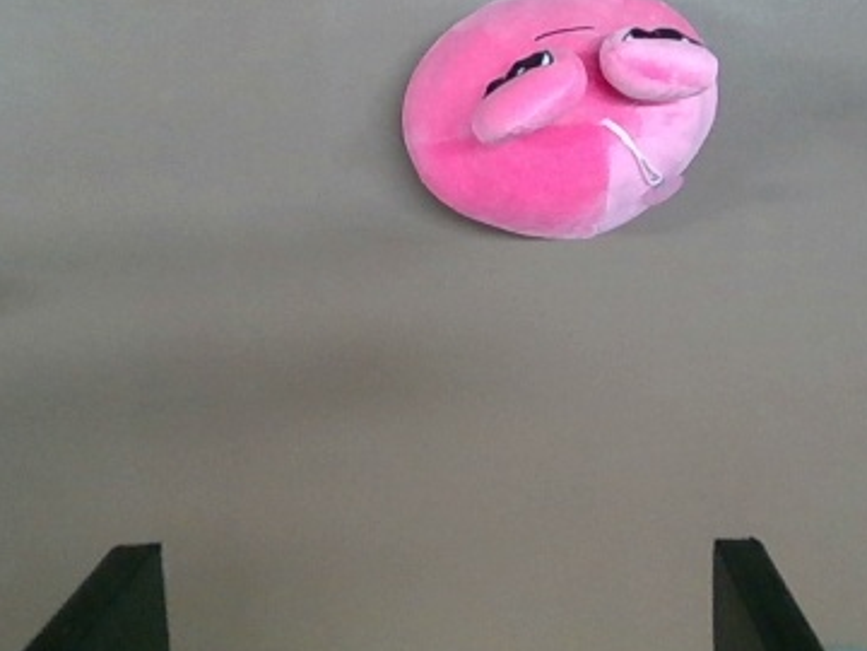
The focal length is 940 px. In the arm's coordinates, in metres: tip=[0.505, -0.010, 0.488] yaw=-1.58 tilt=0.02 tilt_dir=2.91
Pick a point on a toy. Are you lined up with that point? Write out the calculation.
Toy: at (562, 104)
Where the gripper would land: (481, 221)
Gap right in the picture ≈ 0.045 m
Gap up in the picture ≈ 0.072 m
Picture right, in the arm's axes = (cos(yaw), sin(yaw)) = (cos(-1.58), sin(-1.58)) = (-0.009, -1.000)
Picture up, in the arm's axes = (-sin(yaw), cos(yaw)) = (1.000, -0.009)
Move = gap right * picture right + gap up * picture up = 0.045 * (-0.009, -1.000) + 0.072 * (1.000, -0.009) = (0.072, -0.046) m
Goal = tip + move = (0.505, -0.010) + (0.072, -0.046) = (0.577, -0.056) m
Length of the move = sqrt(0.072^2 + (-0.046)^2) = 0.085 m
Lined up (within 0.02 m)? 0.085 >= 0.02, so no
